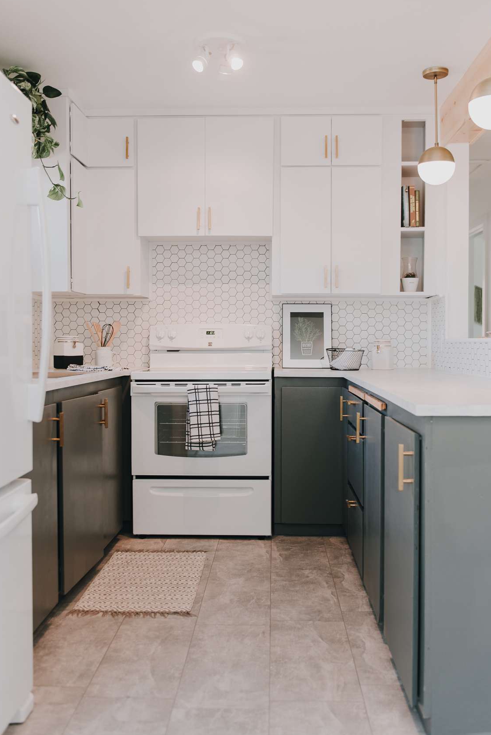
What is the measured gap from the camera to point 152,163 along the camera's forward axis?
344 centimetres

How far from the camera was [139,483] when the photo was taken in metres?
3.21

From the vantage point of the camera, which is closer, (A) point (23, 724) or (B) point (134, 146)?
(A) point (23, 724)

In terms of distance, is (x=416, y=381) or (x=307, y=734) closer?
(x=307, y=734)

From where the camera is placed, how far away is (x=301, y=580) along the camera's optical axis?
2633 millimetres

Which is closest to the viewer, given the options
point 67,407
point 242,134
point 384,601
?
point 384,601

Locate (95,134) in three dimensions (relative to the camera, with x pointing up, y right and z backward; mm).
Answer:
(1384, -888, -3452)

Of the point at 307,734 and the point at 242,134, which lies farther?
the point at 242,134

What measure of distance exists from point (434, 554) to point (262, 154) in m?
2.62

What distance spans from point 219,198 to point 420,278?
1.32 m

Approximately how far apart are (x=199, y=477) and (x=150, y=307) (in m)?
1.20

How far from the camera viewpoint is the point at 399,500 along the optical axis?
1.70 m

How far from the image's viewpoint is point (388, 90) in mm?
3168

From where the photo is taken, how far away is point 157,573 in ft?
8.94

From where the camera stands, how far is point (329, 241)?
11.2 feet

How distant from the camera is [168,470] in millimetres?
3193

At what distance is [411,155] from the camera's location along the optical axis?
11.7ft

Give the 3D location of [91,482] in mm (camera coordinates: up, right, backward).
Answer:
(-520, -695, -2665)

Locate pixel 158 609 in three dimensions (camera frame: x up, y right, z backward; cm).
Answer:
(-97, -35, -236)

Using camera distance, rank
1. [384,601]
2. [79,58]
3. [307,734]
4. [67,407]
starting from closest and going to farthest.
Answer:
[307,734] → [384,601] → [67,407] → [79,58]

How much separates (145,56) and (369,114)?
53.1 inches

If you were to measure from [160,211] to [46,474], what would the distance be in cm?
186

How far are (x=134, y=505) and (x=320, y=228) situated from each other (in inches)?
74.9
